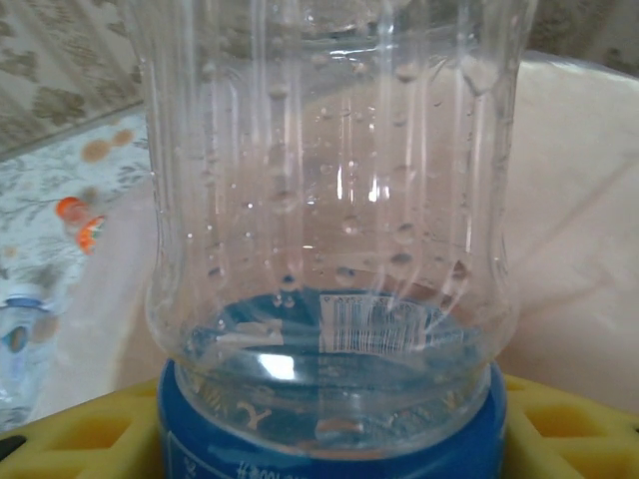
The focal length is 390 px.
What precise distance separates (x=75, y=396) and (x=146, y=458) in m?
0.065

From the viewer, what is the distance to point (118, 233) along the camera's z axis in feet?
0.434

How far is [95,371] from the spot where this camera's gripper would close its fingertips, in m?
0.074

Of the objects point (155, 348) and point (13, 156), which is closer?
point (155, 348)

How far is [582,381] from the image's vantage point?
0.253 meters

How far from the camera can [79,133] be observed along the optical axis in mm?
549

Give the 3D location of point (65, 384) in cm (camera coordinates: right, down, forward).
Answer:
(-7.7, 4.4, 11.6)

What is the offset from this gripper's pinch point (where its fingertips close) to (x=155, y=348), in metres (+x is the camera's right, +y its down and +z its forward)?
(-0.057, 0.001, 0.036)

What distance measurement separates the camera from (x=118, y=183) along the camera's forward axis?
50.9cm

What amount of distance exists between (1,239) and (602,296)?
62.8 cm

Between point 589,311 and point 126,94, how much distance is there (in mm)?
616

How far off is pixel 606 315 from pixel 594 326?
0.013 metres

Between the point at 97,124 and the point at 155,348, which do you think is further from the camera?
the point at 97,124

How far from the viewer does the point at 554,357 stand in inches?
10.74

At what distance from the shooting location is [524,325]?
29.1 centimetres

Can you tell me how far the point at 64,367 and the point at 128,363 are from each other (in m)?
0.019

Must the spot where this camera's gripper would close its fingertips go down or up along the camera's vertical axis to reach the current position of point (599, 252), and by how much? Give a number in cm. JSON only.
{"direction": "up", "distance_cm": 2.8}

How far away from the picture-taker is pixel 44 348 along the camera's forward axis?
426mm

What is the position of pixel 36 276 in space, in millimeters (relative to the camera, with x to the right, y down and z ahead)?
(-343, 45, 462)

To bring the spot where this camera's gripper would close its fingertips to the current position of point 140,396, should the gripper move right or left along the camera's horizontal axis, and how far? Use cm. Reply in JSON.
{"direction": "left", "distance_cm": 3.7}

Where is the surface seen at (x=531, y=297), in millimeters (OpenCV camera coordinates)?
(150, 42, 277)

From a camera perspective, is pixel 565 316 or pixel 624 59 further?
pixel 565 316

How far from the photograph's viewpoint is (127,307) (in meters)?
0.124

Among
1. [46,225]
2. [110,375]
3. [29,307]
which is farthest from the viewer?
[46,225]

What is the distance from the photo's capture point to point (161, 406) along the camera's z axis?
0.229 ft

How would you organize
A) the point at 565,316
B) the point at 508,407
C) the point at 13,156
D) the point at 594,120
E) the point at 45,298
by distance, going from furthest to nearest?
the point at 13,156 → the point at 45,298 → the point at 565,316 → the point at 594,120 → the point at 508,407
